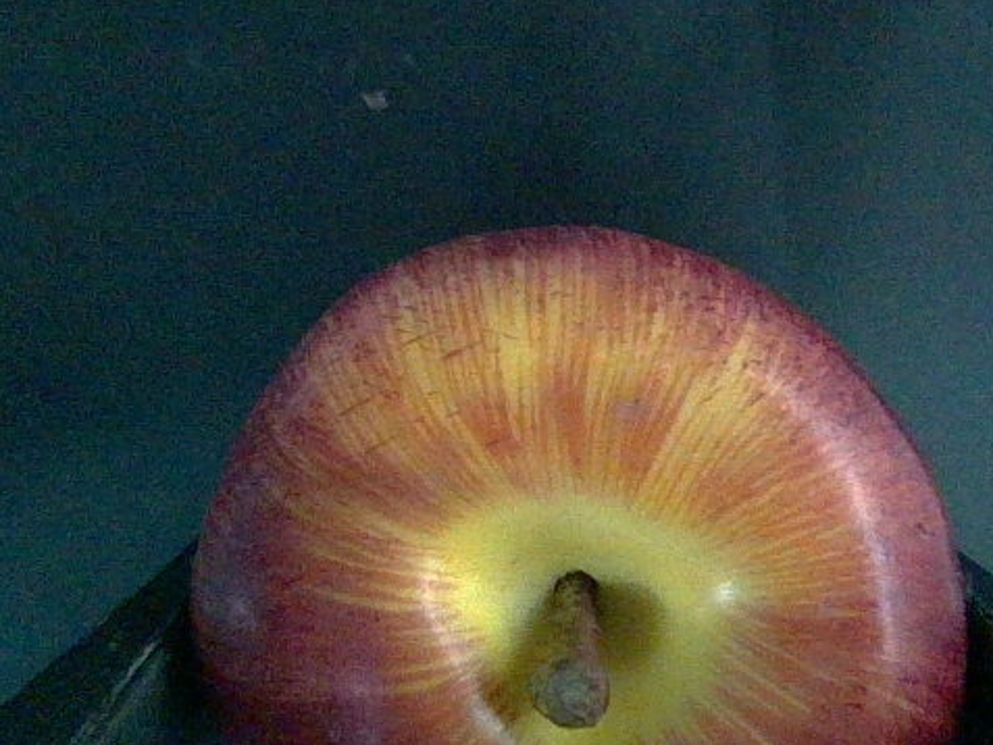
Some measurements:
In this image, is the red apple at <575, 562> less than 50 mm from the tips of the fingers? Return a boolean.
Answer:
true
